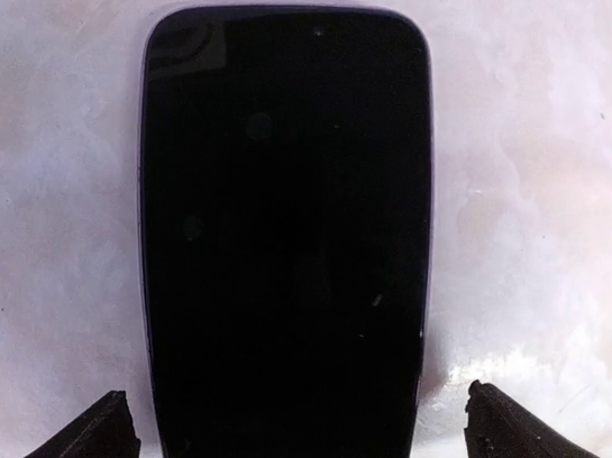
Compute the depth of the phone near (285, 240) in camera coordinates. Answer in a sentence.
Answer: Measured from the camera, the phone near (285, 240) is 96 mm away.
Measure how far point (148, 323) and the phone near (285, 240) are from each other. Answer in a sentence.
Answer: As the crow flies, point (148, 323) to the phone near (285, 240) is 43 mm.
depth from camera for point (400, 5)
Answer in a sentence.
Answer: The distance between the lens and point (400, 5) is 98 mm.
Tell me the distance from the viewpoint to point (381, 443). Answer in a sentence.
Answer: From where the picture was taken, point (381, 443) is about 105 mm away.
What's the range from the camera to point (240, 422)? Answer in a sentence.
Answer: By my estimate, point (240, 422) is 101 mm from the camera.
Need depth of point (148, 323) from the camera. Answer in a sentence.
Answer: Looking through the camera, point (148, 323) is about 97 mm away.
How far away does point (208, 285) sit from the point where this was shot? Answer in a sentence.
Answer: The estimated depth of point (208, 285) from the camera is 96 mm.
